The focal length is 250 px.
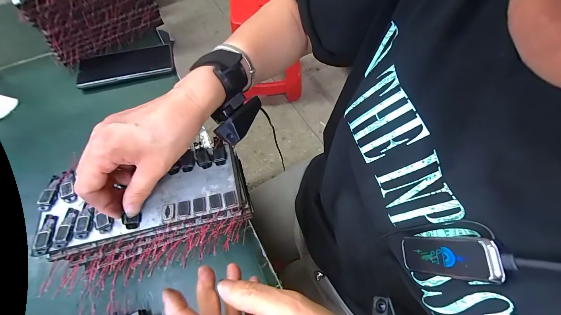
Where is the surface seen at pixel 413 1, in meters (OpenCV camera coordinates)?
(0.105, -0.124, 0.196)

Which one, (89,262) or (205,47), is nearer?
(89,262)

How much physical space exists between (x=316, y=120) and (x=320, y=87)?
0.600ft

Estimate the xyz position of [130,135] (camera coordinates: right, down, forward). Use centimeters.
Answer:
(-12.7, -1.9, 20.9)

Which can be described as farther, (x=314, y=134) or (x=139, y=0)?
(x=314, y=134)

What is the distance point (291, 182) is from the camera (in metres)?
0.524

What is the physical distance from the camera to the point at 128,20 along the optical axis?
1.537 feet

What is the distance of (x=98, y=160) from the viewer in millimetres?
205

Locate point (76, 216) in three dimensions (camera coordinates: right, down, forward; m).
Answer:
(-0.211, 0.060, 0.255)

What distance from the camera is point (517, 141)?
0.464 feet

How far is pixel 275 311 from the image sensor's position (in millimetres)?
174

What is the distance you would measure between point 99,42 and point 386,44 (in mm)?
509

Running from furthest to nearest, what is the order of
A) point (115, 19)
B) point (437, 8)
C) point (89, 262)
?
1. point (115, 19)
2. point (89, 262)
3. point (437, 8)

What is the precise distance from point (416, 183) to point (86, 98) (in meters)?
0.511

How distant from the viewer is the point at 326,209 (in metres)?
0.318

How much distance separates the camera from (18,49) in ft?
1.461

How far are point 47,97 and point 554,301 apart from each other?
2.117ft

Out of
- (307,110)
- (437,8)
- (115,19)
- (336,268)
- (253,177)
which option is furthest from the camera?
(307,110)

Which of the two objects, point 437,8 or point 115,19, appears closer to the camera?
point 437,8

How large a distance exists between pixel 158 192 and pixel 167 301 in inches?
4.92

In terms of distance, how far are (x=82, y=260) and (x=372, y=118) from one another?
330mm

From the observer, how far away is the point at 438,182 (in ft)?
0.597

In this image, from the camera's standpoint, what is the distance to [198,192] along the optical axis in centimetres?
27.1
